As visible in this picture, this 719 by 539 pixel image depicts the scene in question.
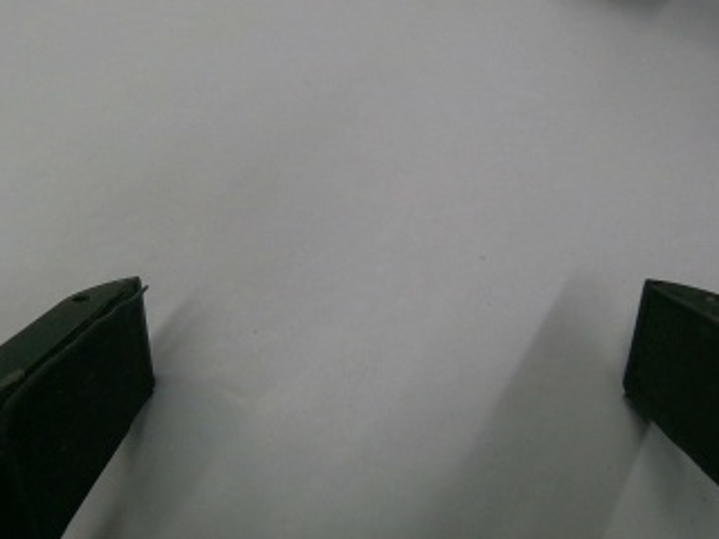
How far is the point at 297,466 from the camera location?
89 millimetres

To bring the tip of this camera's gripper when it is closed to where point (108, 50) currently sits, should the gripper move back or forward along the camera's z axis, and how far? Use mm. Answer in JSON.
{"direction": "forward", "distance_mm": 19}

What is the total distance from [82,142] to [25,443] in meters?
0.087

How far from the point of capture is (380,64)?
134mm

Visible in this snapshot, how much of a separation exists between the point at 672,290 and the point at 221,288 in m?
0.083

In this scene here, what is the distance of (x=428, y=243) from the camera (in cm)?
11.0

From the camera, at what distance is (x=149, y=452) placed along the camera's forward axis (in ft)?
0.293

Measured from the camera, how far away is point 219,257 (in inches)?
4.21

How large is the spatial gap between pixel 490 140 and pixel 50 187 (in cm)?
10.8

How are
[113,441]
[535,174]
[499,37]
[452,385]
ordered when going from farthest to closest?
[499,37]
[535,174]
[452,385]
[113,441]

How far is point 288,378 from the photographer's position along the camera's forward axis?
0.096m

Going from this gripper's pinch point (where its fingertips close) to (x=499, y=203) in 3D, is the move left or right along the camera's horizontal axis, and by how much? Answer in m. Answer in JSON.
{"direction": "right", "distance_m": 0.027}

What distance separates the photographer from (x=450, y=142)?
123mm

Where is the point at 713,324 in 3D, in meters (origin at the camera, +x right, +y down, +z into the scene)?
(0.049, 0.008, 0.069)

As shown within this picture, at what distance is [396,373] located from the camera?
9.8 cm

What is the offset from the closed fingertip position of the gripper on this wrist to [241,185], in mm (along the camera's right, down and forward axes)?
(-34, -28, 2)

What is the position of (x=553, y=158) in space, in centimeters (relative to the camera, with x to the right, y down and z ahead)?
(4.8, -2.8, 12.2)

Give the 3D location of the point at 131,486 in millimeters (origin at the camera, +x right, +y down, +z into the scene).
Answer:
(-42, 39, 87)

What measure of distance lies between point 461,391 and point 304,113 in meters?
0.078

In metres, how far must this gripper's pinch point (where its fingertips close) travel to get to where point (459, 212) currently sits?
0.027

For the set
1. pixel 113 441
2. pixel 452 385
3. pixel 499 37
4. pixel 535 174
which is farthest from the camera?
pixel 499 37

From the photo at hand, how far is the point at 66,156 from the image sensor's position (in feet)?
0.384

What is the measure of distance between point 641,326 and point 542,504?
0.036 m

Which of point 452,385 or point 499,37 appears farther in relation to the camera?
point 499,37

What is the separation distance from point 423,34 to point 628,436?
0.114 metres

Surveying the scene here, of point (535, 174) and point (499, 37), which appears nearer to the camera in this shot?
point (535, 174)
